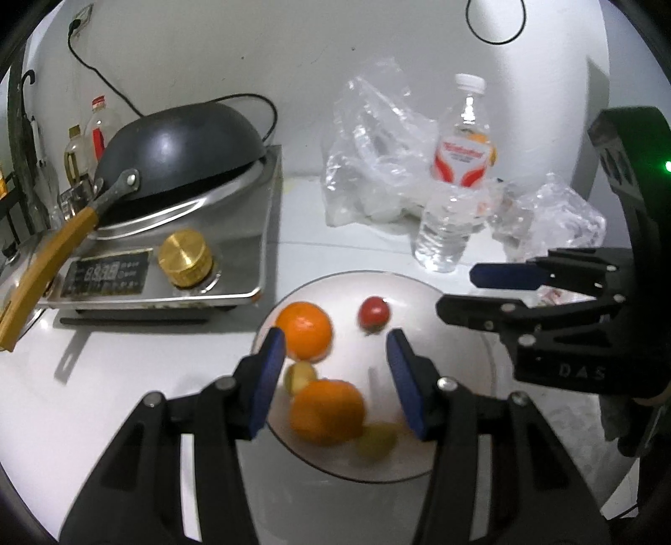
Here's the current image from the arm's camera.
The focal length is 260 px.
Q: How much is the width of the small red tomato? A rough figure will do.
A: 0.03m, roughly.
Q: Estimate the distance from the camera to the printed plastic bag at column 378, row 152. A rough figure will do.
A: Roughly 0.30m from the viewpoint.
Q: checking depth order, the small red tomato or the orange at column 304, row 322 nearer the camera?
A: The nearer one is the orange.
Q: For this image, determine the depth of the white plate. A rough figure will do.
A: I'd say 0.19m.
